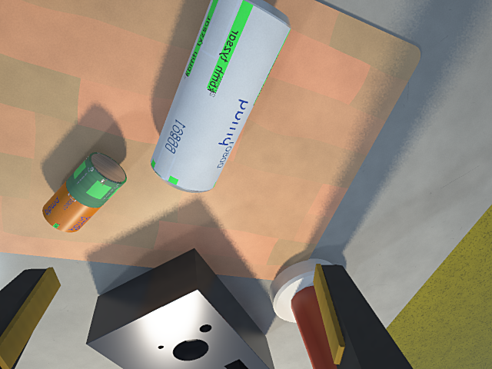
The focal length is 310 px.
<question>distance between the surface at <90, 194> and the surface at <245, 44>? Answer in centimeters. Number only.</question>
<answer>15.5</answer>
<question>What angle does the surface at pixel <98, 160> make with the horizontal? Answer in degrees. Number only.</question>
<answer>90</answer>
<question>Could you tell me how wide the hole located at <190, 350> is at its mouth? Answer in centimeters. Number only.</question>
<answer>3.7</answer>
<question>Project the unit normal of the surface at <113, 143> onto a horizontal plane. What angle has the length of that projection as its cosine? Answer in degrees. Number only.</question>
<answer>90</answer>
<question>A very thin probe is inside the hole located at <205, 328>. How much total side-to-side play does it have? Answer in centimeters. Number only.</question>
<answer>1.2</answer>
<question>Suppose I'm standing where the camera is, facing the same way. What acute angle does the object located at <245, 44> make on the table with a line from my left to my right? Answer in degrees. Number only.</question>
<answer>64</answer>
